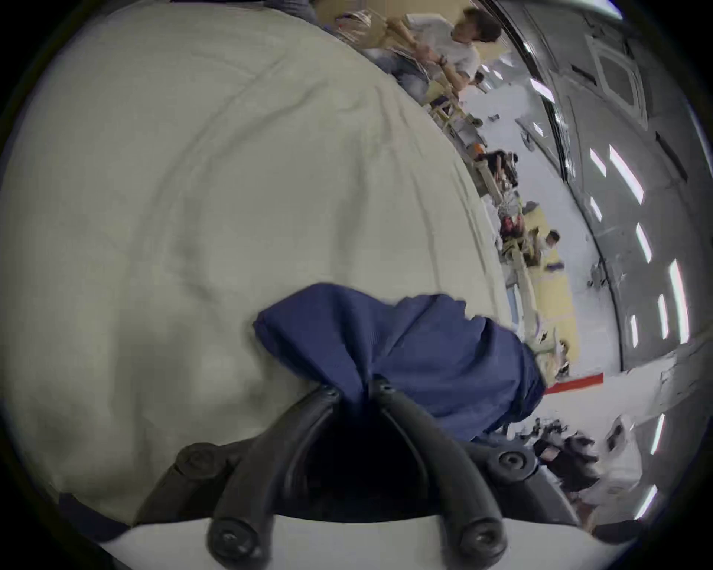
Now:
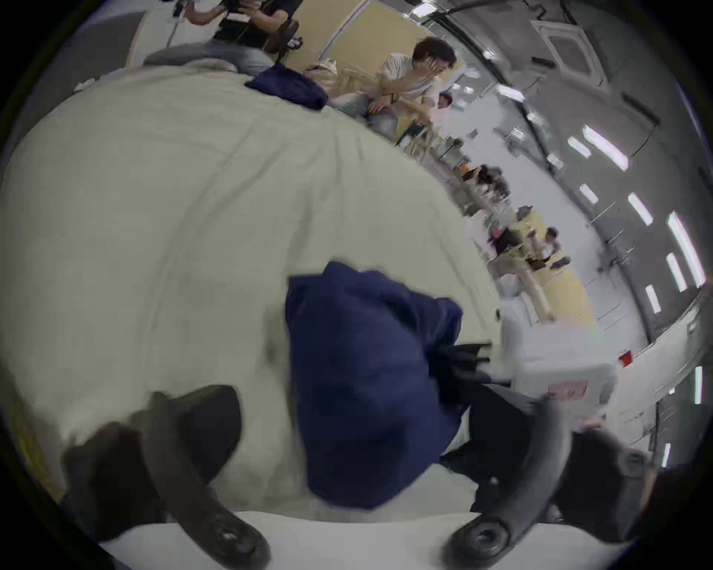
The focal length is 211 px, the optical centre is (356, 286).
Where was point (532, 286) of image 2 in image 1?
[525, 282]
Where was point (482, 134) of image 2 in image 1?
[503, 120]
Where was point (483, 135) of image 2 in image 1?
[504, 122]
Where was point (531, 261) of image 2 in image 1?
[528, 256]
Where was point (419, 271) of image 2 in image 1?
[459, 258]
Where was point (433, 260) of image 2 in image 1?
[467, 246]
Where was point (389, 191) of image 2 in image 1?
[430, 159]
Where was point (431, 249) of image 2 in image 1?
[466, 234]
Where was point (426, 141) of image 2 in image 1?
[448, 113]
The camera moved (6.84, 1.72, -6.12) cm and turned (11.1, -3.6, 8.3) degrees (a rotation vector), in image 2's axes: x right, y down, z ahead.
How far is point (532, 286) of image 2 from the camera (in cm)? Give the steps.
Match in image 1: (525, 282)
Lens distortion: too large to triangulate
Depth by eye ≈ 220.0 cm
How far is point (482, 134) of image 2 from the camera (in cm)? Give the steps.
Match in image 1: (503, 120)
Lens distortion: too large to triangulate
Depth by eye ≈ 532.0 cm
